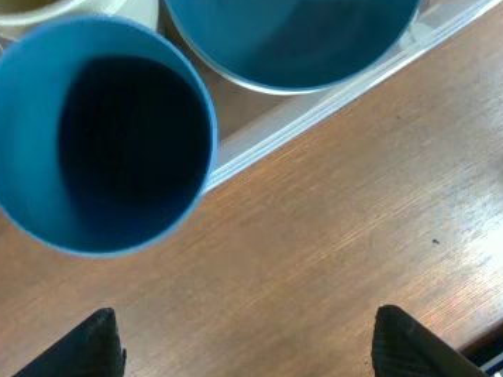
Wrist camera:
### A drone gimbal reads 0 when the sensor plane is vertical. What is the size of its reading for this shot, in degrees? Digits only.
81

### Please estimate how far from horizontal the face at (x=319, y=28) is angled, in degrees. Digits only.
16

